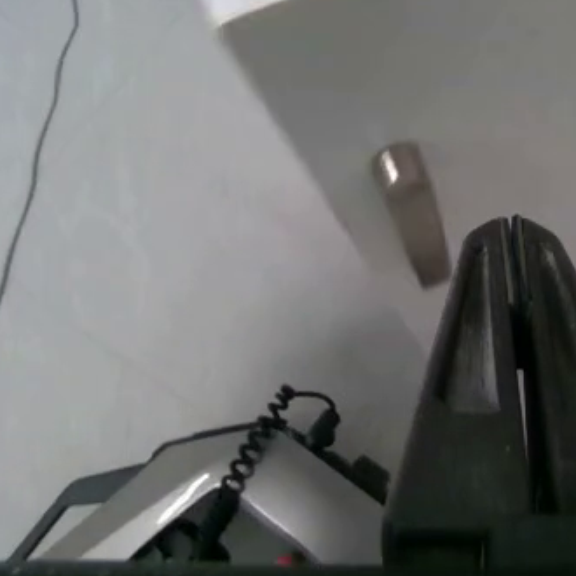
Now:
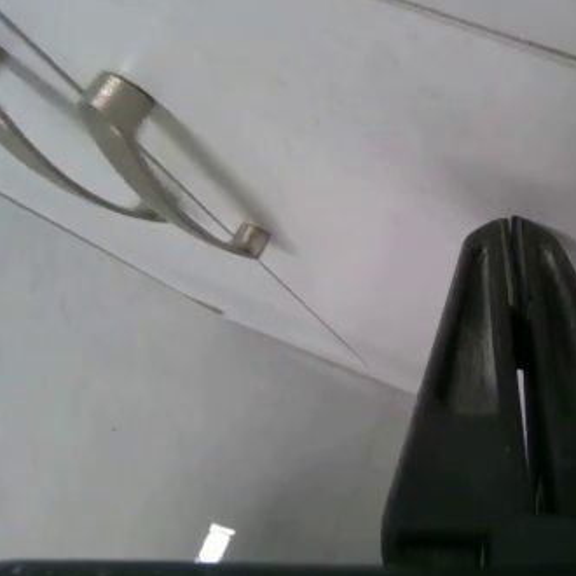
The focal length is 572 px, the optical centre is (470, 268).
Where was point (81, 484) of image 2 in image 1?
[188, 292]
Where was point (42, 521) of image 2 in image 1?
[153, 315]
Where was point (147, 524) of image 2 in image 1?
[237, 335]
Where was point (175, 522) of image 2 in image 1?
[260, 339]
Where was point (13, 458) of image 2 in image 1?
[137, 259]
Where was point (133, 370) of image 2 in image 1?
[246, 205]
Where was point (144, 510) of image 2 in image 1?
[236, 323]
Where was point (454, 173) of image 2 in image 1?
out of view
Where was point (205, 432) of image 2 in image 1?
[297, 268]
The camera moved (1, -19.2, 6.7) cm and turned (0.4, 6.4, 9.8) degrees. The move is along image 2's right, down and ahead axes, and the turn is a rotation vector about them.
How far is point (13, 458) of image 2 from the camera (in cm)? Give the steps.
Match in image 1: (137, 259)
Lens distortion: small
Corrected for the turn = (137, 259) rotated by (-0.4, -6.4, -9.8) degrees = (49, 329)
Parallax in y = 329 − 458 = -129 px
Pixels from centre = 329 − 268 = 61 px
Depth = (focal length × move down − pixels from centre × move ahead) ÷ parallax = (572 × (-19.2) − 61 × 6.7) ÷ (-129) = (-10982.4 − 408.7) ÷ (-129) = -11391.1 ÷ (-129) = 88.3 cm
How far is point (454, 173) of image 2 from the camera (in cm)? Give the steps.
Match in image 1: out of view, so can't triangulate
Estimated depth ≈ 20.8 cm
